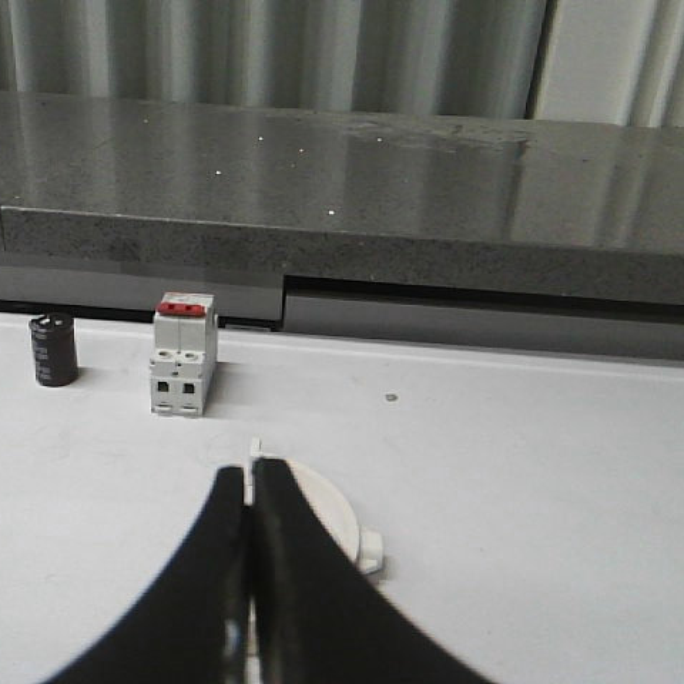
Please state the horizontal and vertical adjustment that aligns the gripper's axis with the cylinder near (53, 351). Left: 14.3 centimeters; down: 12.1 centimeters.
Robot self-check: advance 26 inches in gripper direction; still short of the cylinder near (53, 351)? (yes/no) No.
